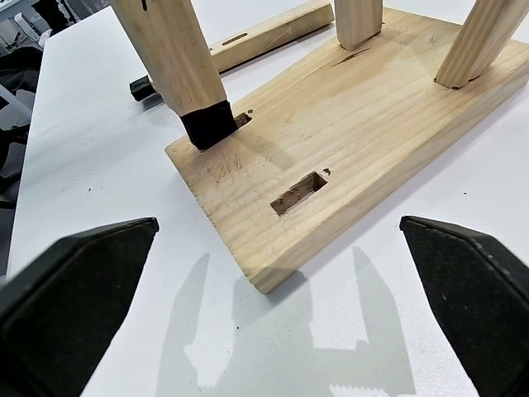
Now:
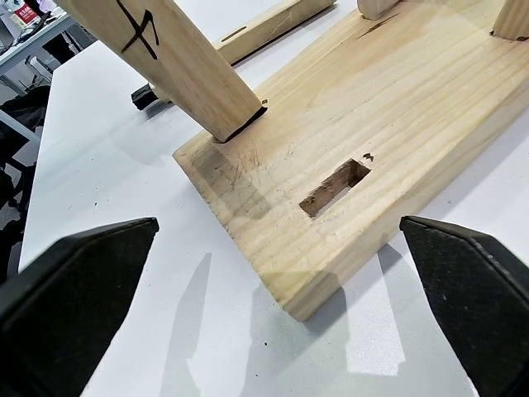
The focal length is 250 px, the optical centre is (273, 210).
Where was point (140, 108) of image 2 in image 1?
[137, 99]
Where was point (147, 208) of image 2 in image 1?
[140, 198]
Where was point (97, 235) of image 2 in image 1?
on the gripper
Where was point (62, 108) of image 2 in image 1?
[54, 83]
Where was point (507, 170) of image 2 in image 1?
[441, 204]
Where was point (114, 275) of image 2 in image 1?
on the gripper
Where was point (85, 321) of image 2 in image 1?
on the gripper
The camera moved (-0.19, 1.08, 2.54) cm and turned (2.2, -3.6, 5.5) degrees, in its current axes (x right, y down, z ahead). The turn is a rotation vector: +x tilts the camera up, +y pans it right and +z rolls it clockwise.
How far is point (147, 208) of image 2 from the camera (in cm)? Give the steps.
Same point in image 1: (140, 198)
Lens distortion: small
Corrected for the turn = (140, 198) rotated by (-2.2, 3.6, -5.5) degrees = (159, 219)
Disparity in x = 159 - 147 = 12 px
Pixels from centre = 159 - 273 = -114 px
Depth = (focal length * move right - pixels from centre * move ahead) / disparity = (250 * (-0.19) - (-114) * 2.54) / 12 = (-47.5 - (-289.56)) / 12 = 242.06 / 12 = 20.2 cm
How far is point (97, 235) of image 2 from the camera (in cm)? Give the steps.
Same point in image 1: it moves with the camera, so can't triangulate
Depth: about 6.8 cm
